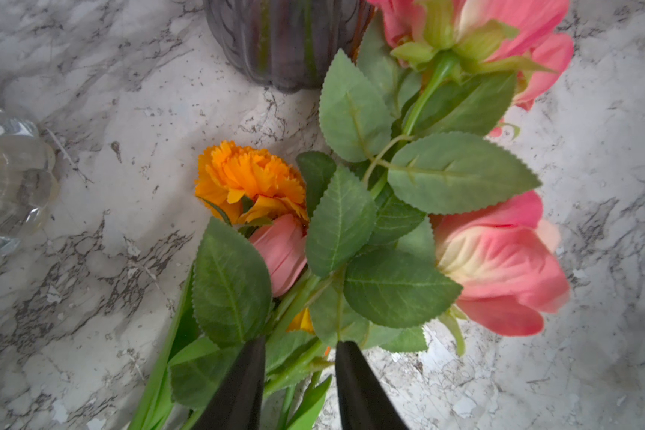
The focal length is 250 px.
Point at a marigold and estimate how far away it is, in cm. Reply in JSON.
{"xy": [239, 172], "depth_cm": 12.6}
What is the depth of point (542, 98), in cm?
19.0
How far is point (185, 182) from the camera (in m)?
0.170
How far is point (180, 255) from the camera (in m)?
0.166
